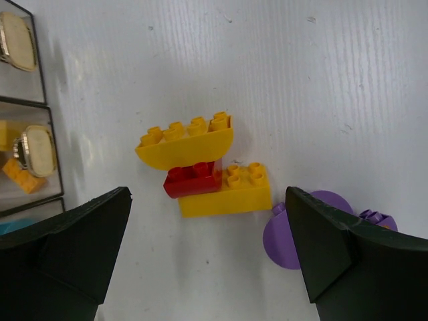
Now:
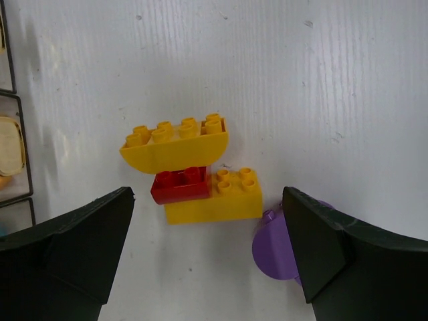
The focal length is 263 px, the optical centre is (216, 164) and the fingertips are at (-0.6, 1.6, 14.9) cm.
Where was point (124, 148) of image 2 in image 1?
[139, 148]
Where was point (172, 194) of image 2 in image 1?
[182, 188]
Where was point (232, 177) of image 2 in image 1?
[242, 172]
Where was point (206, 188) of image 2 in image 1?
[215, 182]
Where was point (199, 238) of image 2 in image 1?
[215, 231]
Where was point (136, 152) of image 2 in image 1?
[149, 151]
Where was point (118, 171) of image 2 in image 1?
[137, 170]
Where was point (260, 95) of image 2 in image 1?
[267, 92]
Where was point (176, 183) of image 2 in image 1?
[186, 178]
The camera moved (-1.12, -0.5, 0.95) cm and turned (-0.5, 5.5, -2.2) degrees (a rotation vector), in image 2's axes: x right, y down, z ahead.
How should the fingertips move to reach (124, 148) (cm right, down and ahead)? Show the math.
Same point in image 1: (139, 148)
Lens distortion: small
Corrected for the turn = (139, 148) rotated by (0.5, -5.5, 2.2) degrees = (111, 142)
Parallax in x = 111 - 124 = -13 px
Pixels from centre = 111 - 216 = -105 px
Depth = (focal length × move right - pixels from centre × move ahead) / parallax = (263 × (-1.12) - (-105) × 0.95) / (-13) = (-294.56 - (-99.75)) / (-13) = -194.81 / (-13) = 15.0 cm
Right of the camera = (x - centre x) × depth / focal length = (124 - 216) × 15.0 / 263 = -5.2 cm
Down from the camera = (y - centre y) × depth / focal length = (148 - 164) × 15.0 / 263 = -0.9 cm
Offset = (right, down, depth) - fingertips = (-5.2, -0.9, 15.0) - (-0.6, 1.6, 14.9) = (-4.6, -2.5, 0.1) cm
If I closed now, would that point be between the fingertips? no
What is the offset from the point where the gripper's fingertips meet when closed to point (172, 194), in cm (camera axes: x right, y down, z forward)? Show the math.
Same point in image 1: (182, 188)
Lens distortion: small
Corrected for the turn = (182, 188) rotated by (0.5, -5.5, 2.2) degrees = (155, 184)
Parallax in x = 155 - 172 = -17 px
Pixels from centre = 155 - 216 = -61 px
Depth = (focal length × move right - pixels from centre × move ahead) / parallax = (263 × (-1.12) - (-61) × 0.95) / (-17) = (-294.56 - (-57.95)) / (-17) = -236.61 / (-17) = 13.9 cm
Right of the camera = (x - centre x) × depth / focal length = (172 - 216) × 13.9 / 263 = -2.3 cm
Down from the camera = (y - centre y) × depth / focal length = (194 - 164) × 13.9 / 263 = 1.6 cm
Offset = (right, down, depth) - fingertips = (-2.3, 1.6, 13.9) - (-0.6, 1.6, 14.9) = (-1.7, 0.0, -1.0) cm
If I closed now, would that point be between the fingertips? yes
